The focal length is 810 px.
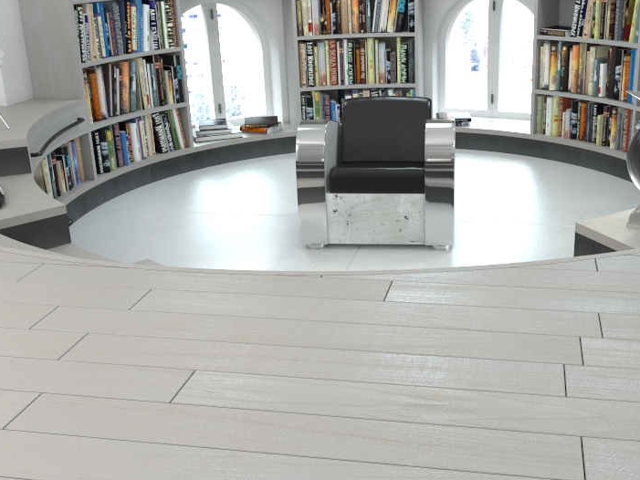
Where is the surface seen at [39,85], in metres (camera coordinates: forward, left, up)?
(5.11, 1.73, 0.96)

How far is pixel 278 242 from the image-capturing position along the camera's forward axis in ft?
14.7

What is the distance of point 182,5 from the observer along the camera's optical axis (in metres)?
6.05

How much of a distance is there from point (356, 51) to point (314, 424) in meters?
5.13

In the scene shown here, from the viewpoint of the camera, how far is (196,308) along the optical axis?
2.02 m

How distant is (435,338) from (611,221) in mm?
1488

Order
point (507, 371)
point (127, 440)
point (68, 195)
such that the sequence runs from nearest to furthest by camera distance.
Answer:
point (127, 440)
point (507, 371)
point (68, 195)

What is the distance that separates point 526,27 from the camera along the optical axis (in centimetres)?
2820

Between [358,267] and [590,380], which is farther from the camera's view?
[358,267]

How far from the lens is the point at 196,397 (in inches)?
63.9

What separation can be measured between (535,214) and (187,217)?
2093 millimetres

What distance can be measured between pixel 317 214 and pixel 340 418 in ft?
9.15

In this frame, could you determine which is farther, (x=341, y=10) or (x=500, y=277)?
(x=341, y=10)

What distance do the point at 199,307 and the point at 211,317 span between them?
7cm

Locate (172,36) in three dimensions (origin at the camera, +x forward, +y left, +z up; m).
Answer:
(5.67, 1.03, 1.42)

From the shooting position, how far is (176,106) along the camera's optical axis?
582 centimetres

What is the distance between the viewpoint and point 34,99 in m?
5.08

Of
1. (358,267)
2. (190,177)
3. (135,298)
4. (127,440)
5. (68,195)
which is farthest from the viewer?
(190,177)

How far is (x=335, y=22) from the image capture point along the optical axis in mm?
6198

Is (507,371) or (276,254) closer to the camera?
(507,371)

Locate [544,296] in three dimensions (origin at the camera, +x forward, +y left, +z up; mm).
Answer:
(1979, -557, -140)

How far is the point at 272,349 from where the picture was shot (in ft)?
5.89

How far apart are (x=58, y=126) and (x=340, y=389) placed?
3647mm
